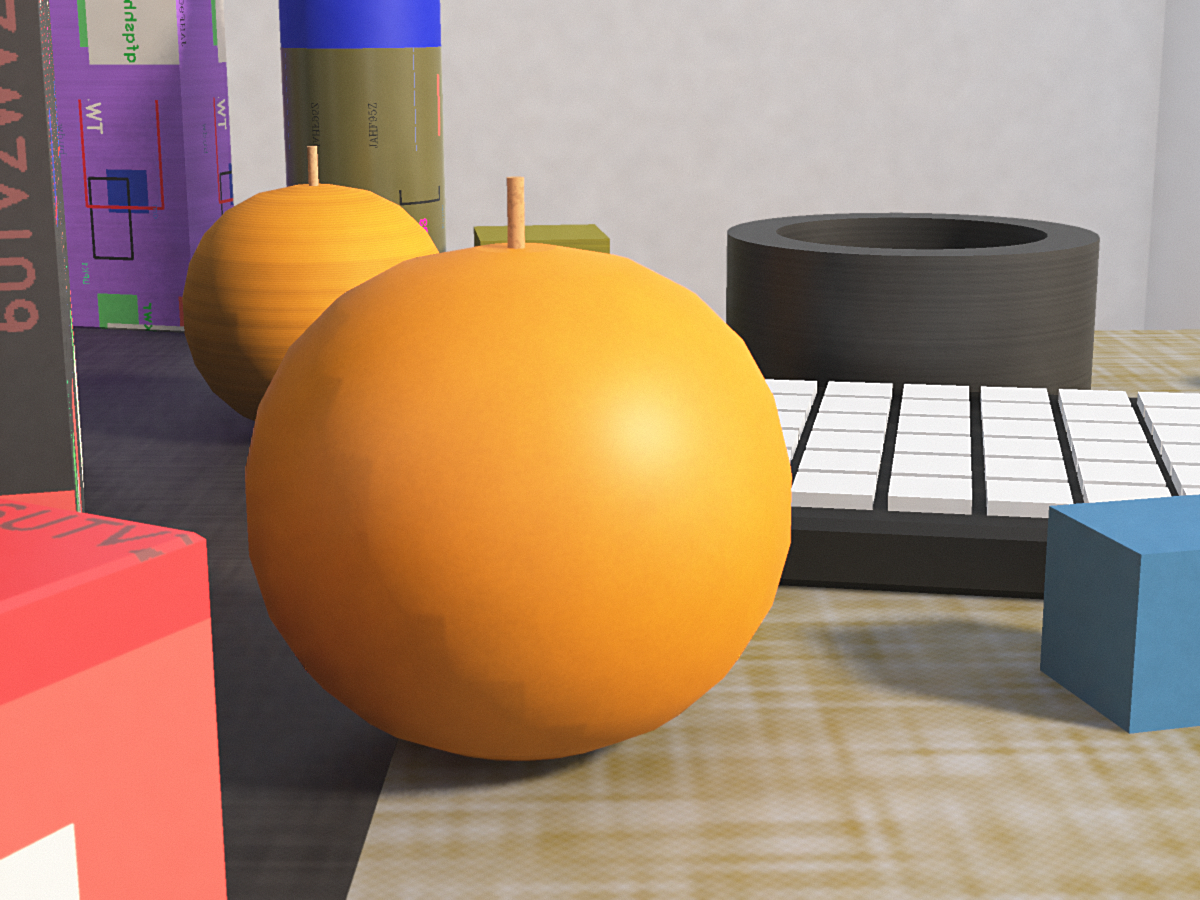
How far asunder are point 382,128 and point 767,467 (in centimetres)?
34.9

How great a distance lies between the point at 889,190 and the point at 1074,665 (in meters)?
3.49

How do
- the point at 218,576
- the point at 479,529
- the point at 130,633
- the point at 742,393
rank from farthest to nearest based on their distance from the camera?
the point at 218,576 > the point at 742,393 > the point at 479,529 > the point at 130,633

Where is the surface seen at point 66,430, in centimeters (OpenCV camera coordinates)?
(-7.4, -0.3, 25.2)

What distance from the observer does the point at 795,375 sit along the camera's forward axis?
0.49 metres

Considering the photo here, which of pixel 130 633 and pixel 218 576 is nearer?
pixel 130 633

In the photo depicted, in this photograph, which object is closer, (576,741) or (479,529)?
(479,529)

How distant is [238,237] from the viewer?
45.5cm

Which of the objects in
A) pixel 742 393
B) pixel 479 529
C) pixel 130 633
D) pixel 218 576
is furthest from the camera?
pixel 218 576

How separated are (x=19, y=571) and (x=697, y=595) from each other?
10.2 cm

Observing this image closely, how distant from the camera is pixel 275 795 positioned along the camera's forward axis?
0.26m

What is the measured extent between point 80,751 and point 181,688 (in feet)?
0.04

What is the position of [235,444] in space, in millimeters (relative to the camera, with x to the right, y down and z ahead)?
(-95, -1, 472)

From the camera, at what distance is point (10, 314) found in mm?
246

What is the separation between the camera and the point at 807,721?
28.7 centimetres

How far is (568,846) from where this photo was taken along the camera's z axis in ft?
0.80

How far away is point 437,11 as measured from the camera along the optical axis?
1.921 ft

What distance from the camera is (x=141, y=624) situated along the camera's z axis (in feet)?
0.57

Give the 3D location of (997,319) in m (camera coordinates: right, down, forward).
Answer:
(0.103, -0.034, 0.471)

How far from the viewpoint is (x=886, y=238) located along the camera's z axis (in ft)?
1.81

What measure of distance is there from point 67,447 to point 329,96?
338mm

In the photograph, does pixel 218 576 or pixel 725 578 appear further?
pixel 218 576

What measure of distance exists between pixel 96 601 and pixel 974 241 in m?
0.42
